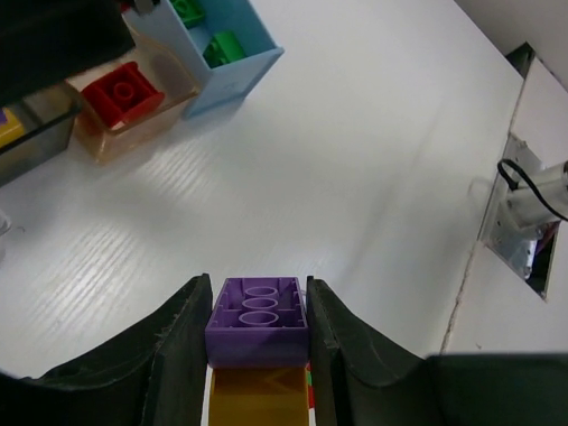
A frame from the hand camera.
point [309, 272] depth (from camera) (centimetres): 40.0
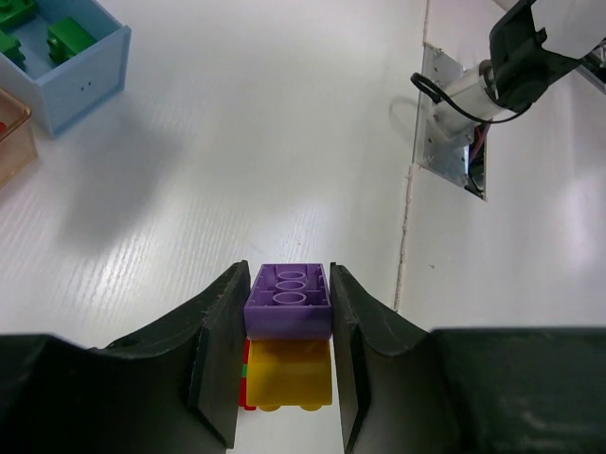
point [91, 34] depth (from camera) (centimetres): 27.3
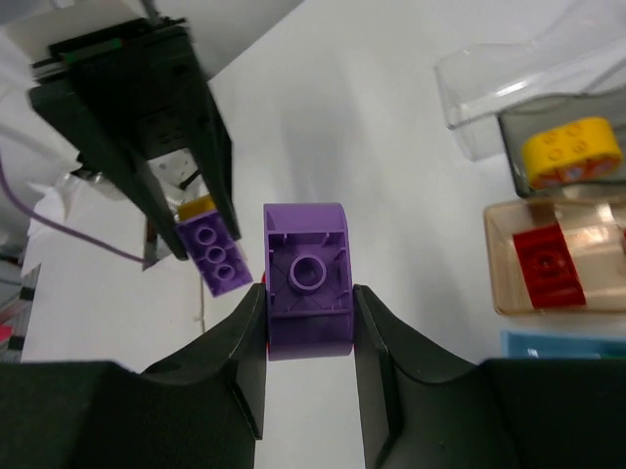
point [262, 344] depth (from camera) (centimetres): 11.7
